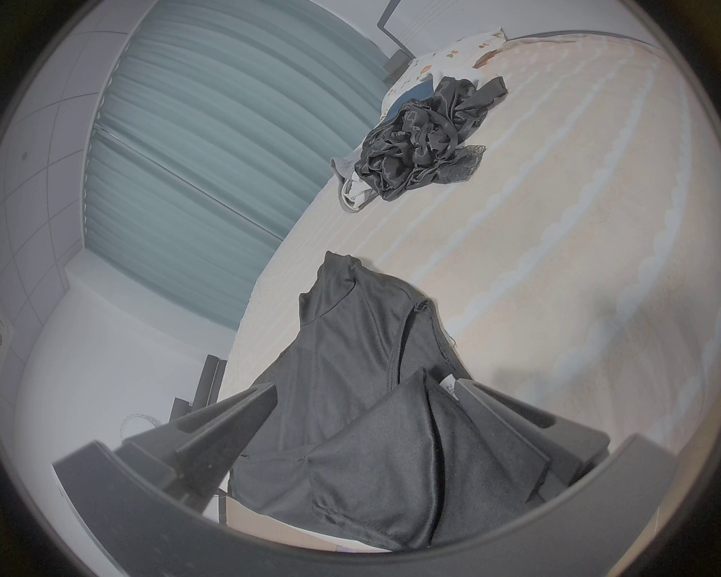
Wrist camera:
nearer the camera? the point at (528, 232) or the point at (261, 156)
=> The point at (528, 232)
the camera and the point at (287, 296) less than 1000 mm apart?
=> Yep
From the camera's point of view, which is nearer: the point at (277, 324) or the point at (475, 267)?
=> The point at (475, 267)
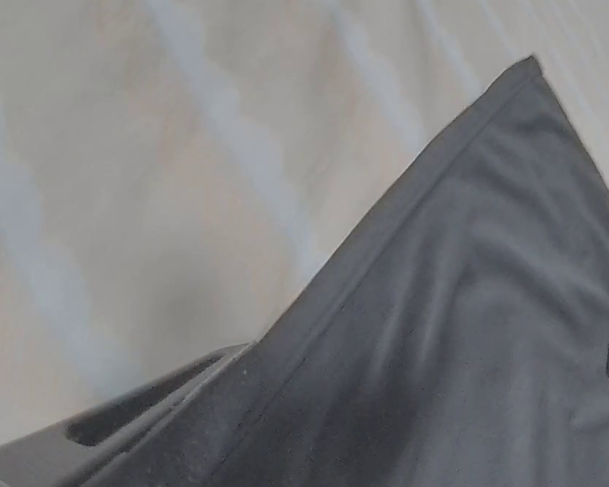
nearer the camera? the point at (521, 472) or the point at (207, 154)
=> The point at (207, 154)
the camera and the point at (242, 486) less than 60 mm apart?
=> Nope
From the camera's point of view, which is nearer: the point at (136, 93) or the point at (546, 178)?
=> The point at (136, 93)
